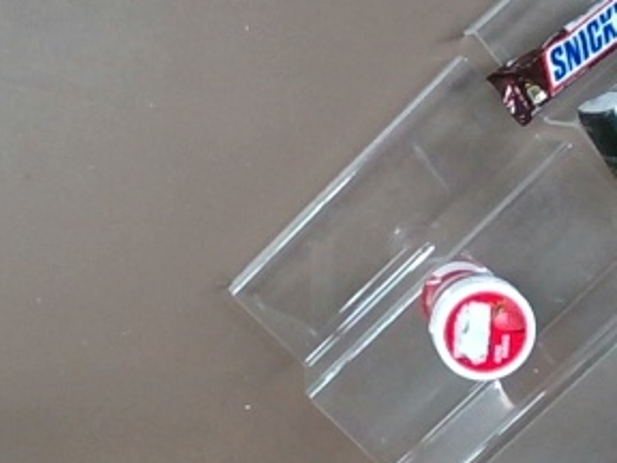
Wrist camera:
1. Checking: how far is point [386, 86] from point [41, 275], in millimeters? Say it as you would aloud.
two hundred eighty millimetres
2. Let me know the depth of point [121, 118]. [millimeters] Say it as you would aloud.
six hundred millimetres
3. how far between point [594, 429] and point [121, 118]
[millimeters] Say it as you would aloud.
three hundred seventy-seven millimetres
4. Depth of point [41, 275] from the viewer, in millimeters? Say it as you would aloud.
six hundred sixteen millimetres
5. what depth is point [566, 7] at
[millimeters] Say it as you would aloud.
five hundred seventy-nine millimetres
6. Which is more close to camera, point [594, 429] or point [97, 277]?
point [594, 429]
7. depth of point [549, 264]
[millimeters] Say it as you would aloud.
six hundred millimetres
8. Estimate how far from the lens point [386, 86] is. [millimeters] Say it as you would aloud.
five hundred ninety-one millimetres
